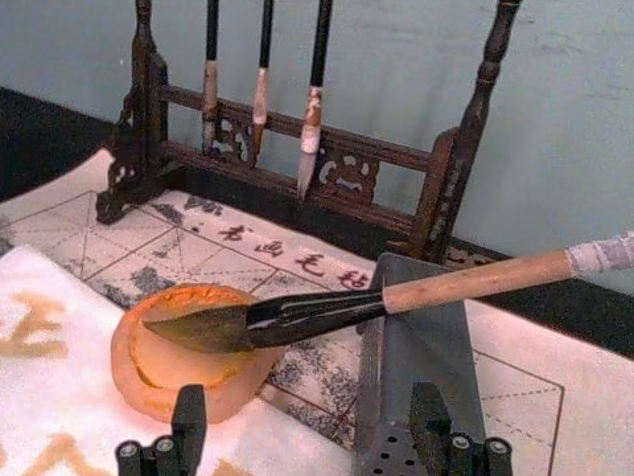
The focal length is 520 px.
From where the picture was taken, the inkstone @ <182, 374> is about 27.1 centimetres away.
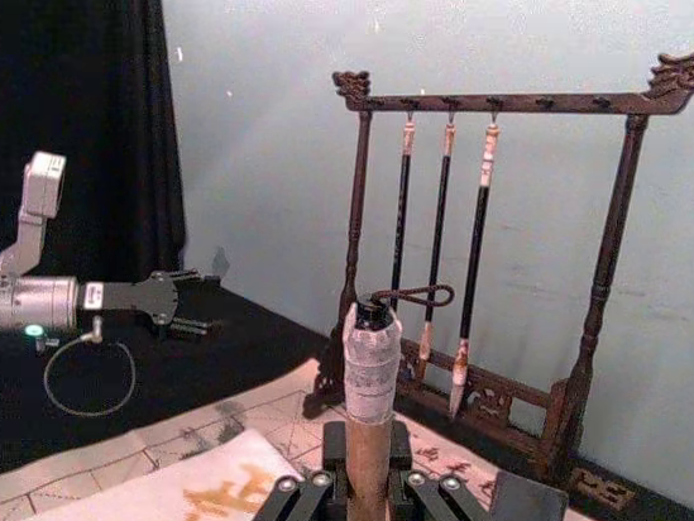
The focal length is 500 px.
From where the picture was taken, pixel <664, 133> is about 42.9 centimetres away.
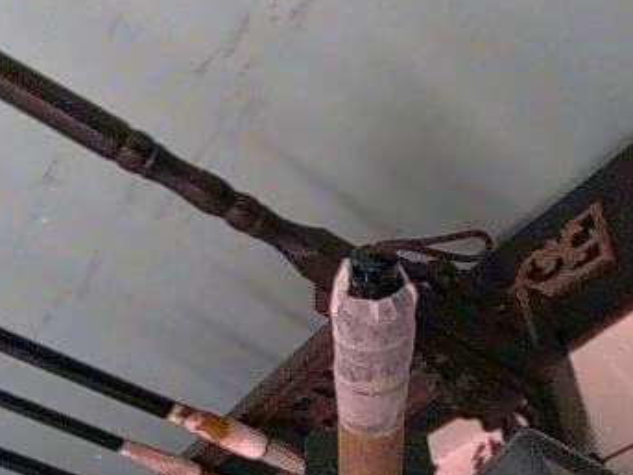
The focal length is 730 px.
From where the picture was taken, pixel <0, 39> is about 33.5 centimetres away.
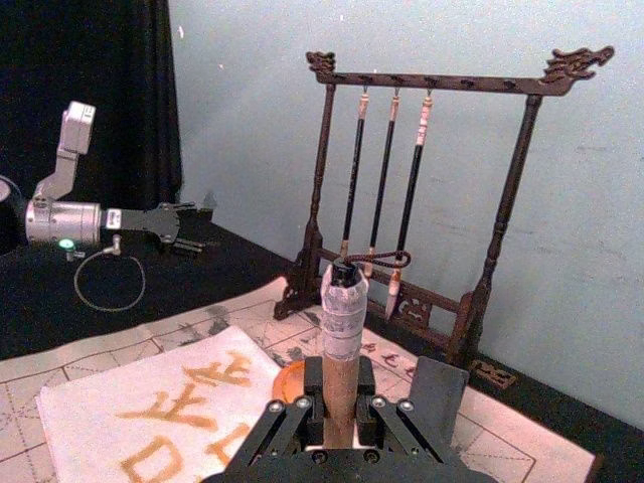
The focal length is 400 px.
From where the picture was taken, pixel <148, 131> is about 102.1 centimetres away.
